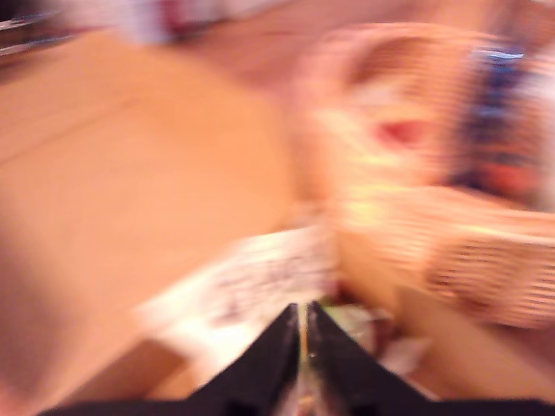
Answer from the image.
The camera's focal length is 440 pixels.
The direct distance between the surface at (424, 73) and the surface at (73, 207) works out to 27.3 centimetres.
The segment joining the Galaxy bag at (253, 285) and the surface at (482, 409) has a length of 20.4 centimetres.
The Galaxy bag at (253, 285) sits 25.3 centimetres from the camera.
